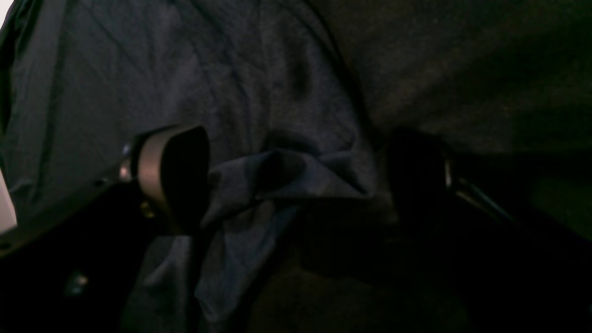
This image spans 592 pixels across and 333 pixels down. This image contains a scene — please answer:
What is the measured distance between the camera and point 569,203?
8.7 cm

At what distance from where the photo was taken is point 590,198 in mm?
84

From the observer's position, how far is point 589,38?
7.7cm

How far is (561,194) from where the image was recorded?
0.09m
